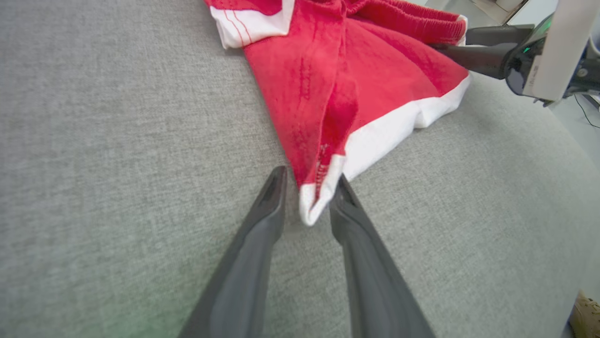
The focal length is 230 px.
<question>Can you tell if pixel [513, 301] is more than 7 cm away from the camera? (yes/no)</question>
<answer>yes</answer>
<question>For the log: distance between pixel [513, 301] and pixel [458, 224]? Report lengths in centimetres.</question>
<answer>about 5.7 cm</answer>
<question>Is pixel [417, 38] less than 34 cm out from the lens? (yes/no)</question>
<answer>yes</answer>
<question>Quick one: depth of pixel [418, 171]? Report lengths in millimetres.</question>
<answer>about 142 mm</answer>
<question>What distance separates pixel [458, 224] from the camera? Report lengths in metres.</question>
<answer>about 0.135 m</answer>
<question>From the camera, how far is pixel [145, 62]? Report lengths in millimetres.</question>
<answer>about 111 mm</answer>
